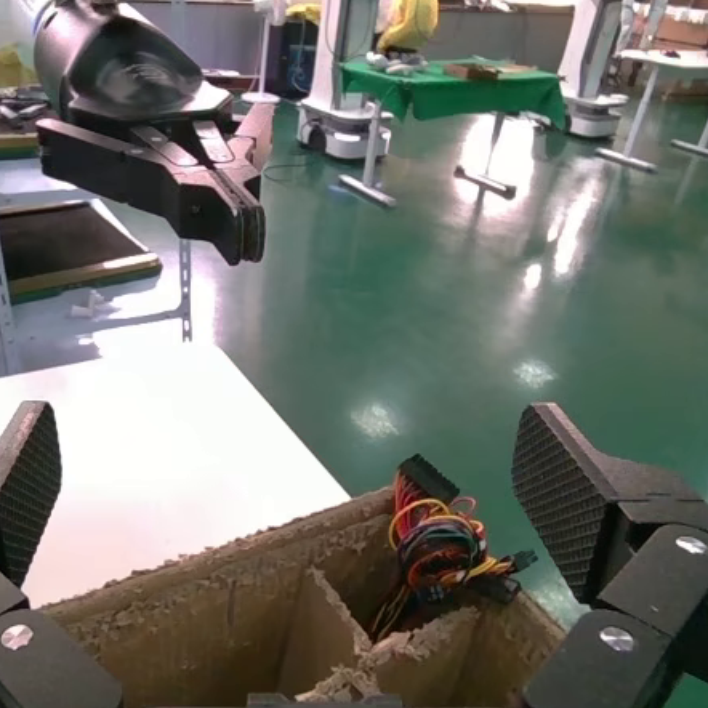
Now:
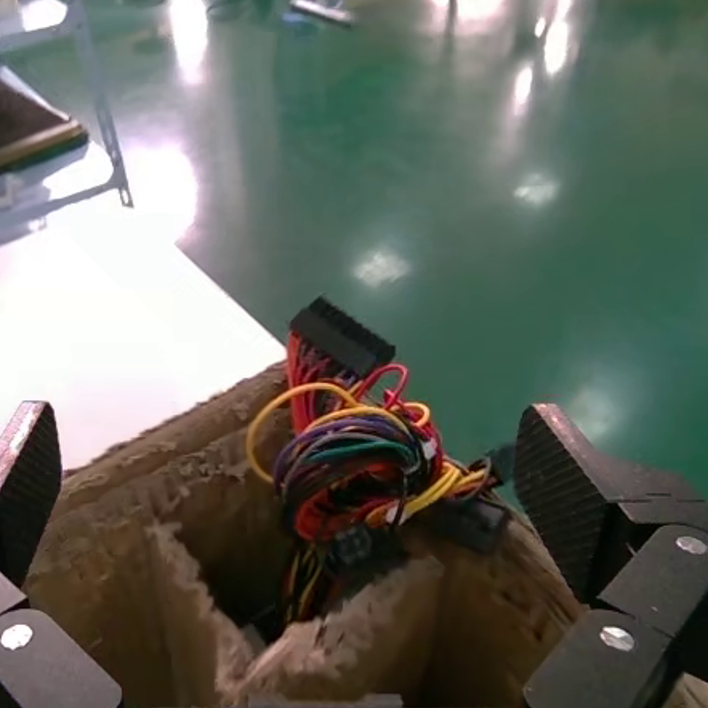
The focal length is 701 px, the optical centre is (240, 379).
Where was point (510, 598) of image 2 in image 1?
[515, 636]
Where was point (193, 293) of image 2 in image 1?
[264, 424]
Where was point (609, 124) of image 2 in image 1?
[603, 332]
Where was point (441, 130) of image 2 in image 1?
[457, 311]
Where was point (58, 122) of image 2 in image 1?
[139, 252]
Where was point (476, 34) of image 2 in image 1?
[496, 234]
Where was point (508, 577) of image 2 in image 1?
[515, 623]
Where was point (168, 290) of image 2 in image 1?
[245, 418]
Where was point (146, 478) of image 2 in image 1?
[311, 540]
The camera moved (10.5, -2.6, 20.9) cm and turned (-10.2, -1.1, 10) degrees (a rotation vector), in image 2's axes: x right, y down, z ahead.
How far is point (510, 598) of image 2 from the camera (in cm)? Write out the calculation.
Match in image 1: (515, 636)
Lens distortion: small
Corrected for the turn = (515, 636) rotated by (10.2, 1.1, -10) degrees = (547, 454)
Shift in y = 454 - 598 = -144 px
Pixels from centre = 454 - 379 = 75 px
Depth = (focal length * move down - pixels from centre * move ahead) / shift = (701 * (-2.6) - 75 * 20.9) / (-144) = (-1822.6 - 1567.5) / (-144) = -3390.1 / (-144) = 23.5 cm
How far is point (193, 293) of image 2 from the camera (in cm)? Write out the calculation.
Match in image 1: (264, 424)
Lens distortion: small
Corrected for the turn = (264, 424) rotated by (10.2, 1.1, -10) degrees = (274, 293)
Shift in x = 274 - 193 = 81 px
Pixels from centre = 274 - 240 = 34 px
Depth = (focal length * move right - pixels from centre * move ahead) / shift = (701 * 10.5 - 34 * 20.9) / 81 = (7360.5 - 710.6) / 81 = 6649.9 / 81 = 82.1 cm
